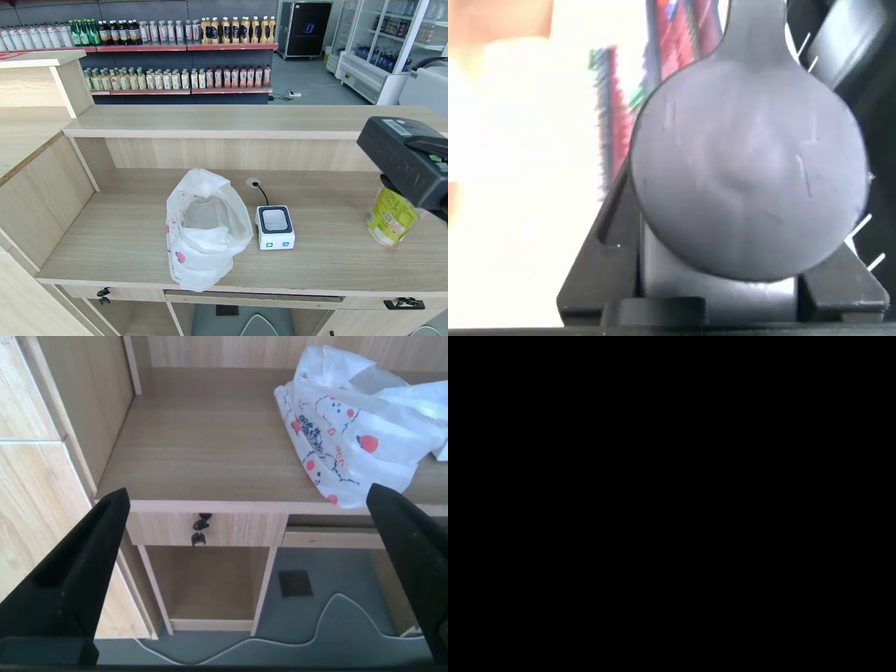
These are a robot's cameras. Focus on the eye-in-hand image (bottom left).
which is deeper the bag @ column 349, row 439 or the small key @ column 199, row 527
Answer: the small key
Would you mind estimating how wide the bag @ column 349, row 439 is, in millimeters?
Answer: 241mm
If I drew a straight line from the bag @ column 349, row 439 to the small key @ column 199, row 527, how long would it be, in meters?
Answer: 0.26m
